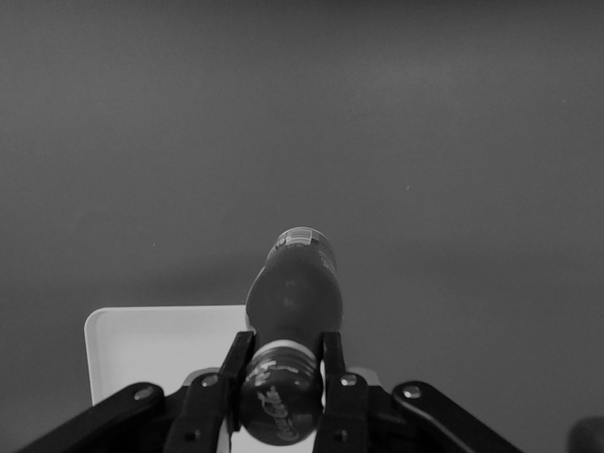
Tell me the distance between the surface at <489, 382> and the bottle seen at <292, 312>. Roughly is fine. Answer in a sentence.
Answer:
I'd say 22 in.
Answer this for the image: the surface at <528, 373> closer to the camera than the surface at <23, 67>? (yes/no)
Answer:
no
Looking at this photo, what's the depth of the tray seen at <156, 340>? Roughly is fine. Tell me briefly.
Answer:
Approximately 22 in.
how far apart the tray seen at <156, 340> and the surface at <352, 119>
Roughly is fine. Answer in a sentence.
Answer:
The distance is about 17 in.
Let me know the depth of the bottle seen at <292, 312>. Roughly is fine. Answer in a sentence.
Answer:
I'd estimate 6 in.
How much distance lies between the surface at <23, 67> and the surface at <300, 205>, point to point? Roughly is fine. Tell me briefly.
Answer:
Somewhere around 17 in.
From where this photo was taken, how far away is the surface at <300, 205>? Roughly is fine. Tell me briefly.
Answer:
Somewhere near 21 in.
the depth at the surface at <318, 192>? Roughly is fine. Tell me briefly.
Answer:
21 in.
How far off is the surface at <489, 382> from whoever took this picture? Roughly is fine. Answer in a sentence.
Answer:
Its depth is about 23 in.
